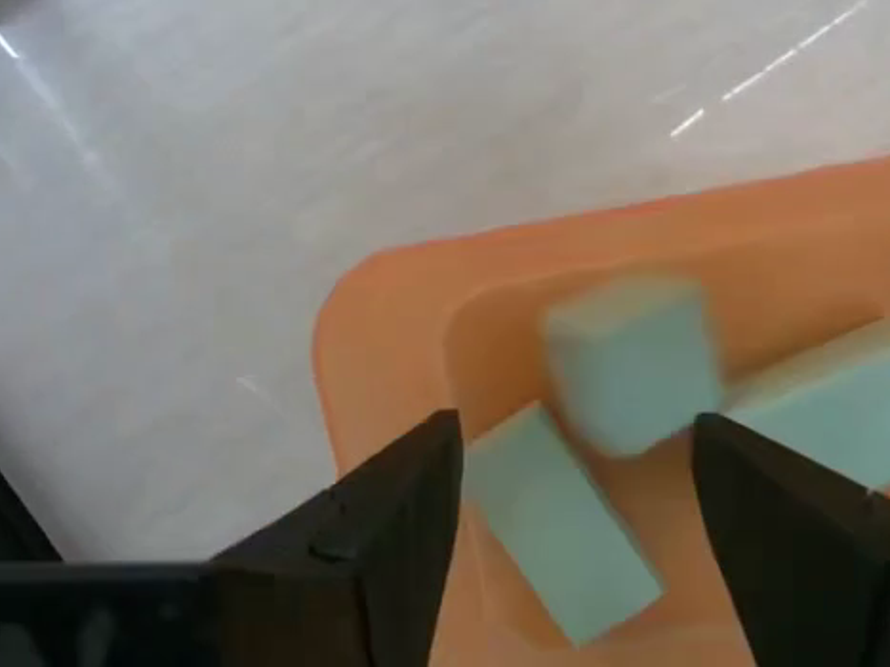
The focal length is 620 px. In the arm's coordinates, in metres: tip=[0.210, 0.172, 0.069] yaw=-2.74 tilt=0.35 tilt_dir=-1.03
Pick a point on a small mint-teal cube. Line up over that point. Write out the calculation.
Small mint-teal cube: at (635, 363)
Spot straight below the gripper: (574, 409)
Error right in the image ≈ 0.014 m
Error up in the image ≈ 0.012 m
Image right, in the arm's axes = (cos(yaw), sin(yaw)) = (cos(-2.74), sin(-2.74)) = (-0.920, -0.391)
Image up, in the arm's axes = (-sin(yaw), cos(yaw)) = (0.391, -0.920)
Move = error right × image right + error up × image up = 0.014 × (-0.920, -0.391) + 0.012 × (0.391, -0.920) = (-0.008, -0.017) m
Target = tip + move = (0.210, 0.172) + (-0.008, -0.017) = (0.202, 0.155) m
Length of the move = √((-0.008)² + (-0.017)²) = 0.019 m
Already lined up (within 0.02 m)? 0.019 < 0.02, so yes
